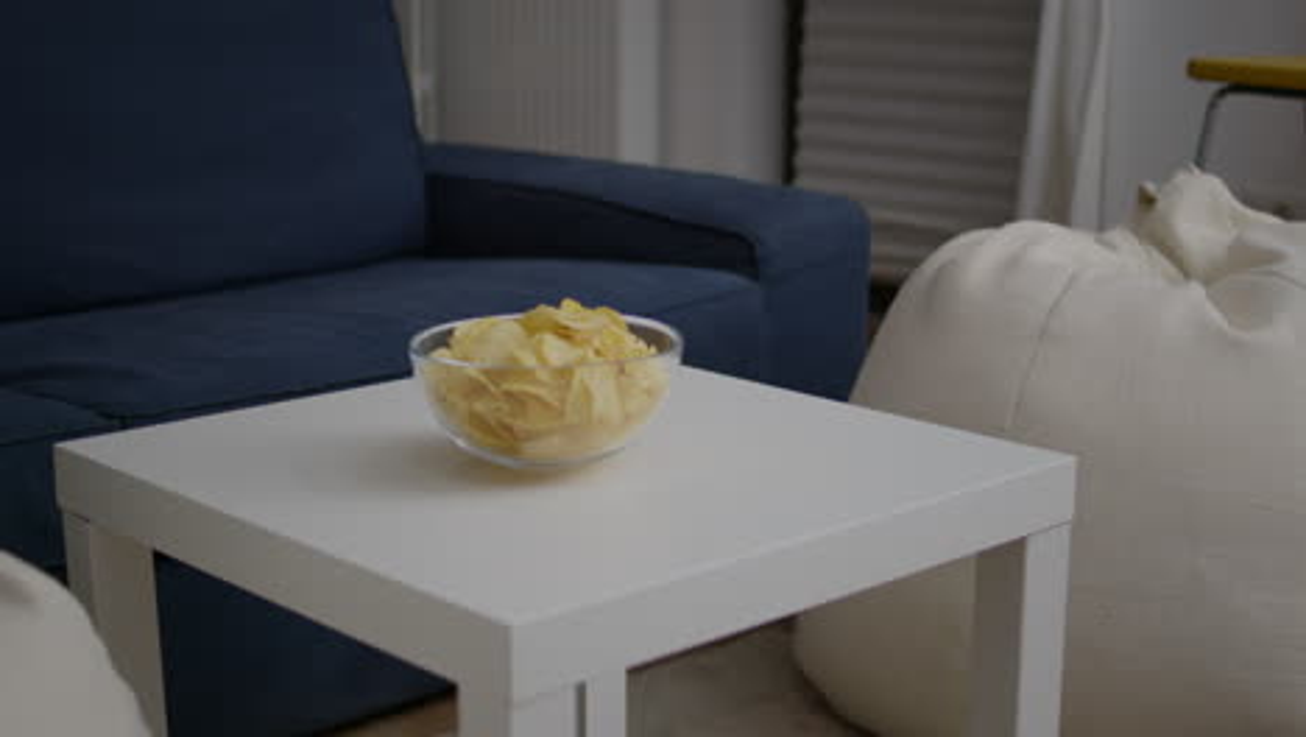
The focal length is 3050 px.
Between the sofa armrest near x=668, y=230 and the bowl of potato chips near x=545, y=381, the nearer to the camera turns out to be the bowl of potato chips.
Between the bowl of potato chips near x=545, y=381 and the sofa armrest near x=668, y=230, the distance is 4.5 ft.
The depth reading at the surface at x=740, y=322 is 11.2 ft.
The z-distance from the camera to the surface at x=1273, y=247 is 9.1 ft.
